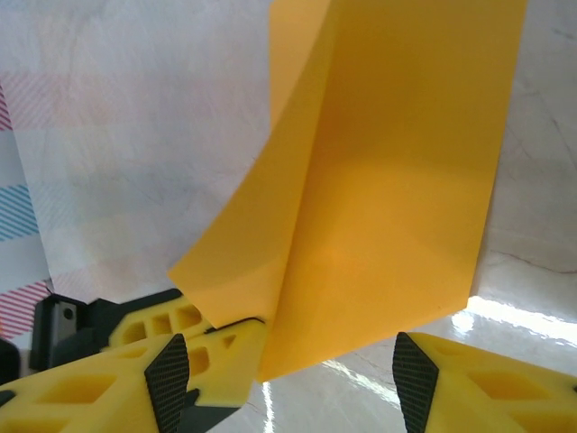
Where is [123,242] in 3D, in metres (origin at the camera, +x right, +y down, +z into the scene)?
(-0.146, 0.022, 0.321)

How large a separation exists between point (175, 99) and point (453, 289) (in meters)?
0.18

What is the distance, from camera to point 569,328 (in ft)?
0.33

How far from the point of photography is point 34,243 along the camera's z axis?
1.954 ft

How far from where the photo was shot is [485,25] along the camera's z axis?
0.10 m

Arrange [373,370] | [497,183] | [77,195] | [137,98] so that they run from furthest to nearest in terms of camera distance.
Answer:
[77,195] → [137,98] → [373,370] → [497,183]

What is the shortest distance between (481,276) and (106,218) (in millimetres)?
324

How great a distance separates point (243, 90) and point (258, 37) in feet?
0.08

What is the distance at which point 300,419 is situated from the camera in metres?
0.20

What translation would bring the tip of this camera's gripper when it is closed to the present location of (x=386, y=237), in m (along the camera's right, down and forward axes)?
(0.037, -0.028, 0.040)

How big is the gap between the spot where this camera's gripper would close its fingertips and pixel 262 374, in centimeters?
10.2

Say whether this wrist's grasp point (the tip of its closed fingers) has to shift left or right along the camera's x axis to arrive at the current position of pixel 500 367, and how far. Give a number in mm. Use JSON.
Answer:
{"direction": "right", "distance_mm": 41}

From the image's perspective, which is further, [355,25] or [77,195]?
[77,195]

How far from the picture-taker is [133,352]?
3.13 inches

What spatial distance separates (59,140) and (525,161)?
1.399 ft

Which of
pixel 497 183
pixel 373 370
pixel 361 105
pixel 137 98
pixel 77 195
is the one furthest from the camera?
pixel 77 195

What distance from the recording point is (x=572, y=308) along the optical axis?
0.10 meters

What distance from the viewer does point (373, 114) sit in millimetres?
125

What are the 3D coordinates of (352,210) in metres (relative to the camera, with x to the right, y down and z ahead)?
(0.027, -0.003, 0.139)

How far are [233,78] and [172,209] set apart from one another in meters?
0.11

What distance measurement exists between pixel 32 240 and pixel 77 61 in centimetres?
42.6

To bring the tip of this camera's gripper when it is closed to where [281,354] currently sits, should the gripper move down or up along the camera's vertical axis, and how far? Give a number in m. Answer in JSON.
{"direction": "down", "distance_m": 0.033}

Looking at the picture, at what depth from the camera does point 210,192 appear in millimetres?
207

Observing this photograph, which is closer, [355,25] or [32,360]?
[355,25]

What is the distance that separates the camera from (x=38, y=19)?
0.33m

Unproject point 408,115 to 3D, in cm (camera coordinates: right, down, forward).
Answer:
(4.1, -3.4, 11.7)

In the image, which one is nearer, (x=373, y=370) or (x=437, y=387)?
(x=437, y=387)
